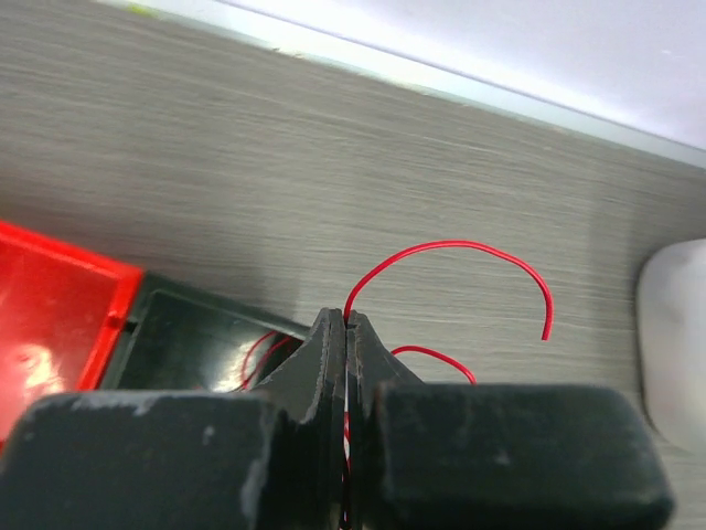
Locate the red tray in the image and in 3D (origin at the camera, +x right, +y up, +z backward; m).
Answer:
(51,316), at (-0.219, -0.035, -0.309)

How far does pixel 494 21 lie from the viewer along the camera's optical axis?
34.9cm

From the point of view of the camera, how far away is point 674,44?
35.4 centimetres

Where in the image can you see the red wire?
[460,243]

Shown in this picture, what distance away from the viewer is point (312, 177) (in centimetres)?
37.2

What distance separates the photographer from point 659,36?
34.5cm

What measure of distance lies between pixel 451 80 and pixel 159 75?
10.31 inches

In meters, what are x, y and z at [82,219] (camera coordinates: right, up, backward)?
(-0.202, 0.036, -0.318)

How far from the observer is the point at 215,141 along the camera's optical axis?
0.349 m

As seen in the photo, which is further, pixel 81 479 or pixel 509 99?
pixel 509 99

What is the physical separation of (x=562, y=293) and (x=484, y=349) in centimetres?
10.9

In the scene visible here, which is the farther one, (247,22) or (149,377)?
(247,22)

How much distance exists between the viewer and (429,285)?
0.404 m

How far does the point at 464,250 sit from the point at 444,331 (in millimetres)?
81

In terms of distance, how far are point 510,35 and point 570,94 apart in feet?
0.411

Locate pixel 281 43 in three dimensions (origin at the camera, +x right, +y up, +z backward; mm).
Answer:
(-62, 192, -370)

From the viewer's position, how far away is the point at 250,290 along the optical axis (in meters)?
0.355

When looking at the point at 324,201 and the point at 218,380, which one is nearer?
the point at 218,380

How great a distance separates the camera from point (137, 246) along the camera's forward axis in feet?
1.080
